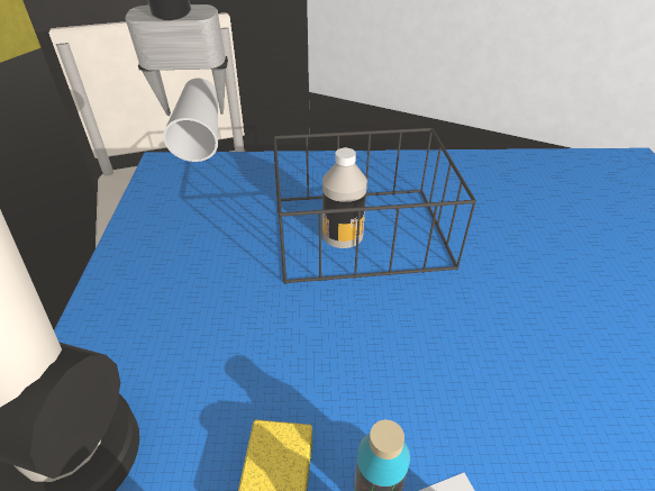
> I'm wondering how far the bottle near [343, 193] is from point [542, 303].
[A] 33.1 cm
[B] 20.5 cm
A
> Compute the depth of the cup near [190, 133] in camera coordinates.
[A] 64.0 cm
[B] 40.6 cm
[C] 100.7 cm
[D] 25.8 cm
A
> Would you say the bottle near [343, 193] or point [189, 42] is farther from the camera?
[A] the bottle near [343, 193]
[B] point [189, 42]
A
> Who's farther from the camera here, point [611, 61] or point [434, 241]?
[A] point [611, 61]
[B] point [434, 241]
A
